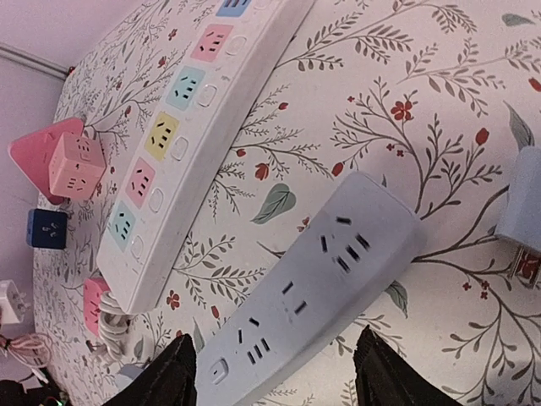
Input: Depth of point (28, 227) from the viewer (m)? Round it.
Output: 0.35 metres.
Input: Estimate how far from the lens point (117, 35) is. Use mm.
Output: 408 millimetres.
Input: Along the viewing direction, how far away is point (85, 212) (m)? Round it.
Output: 0.34 metres.
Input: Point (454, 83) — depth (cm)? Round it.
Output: 13 centimetres.
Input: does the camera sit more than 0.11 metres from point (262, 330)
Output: Yes.
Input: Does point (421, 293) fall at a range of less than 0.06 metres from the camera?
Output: No.
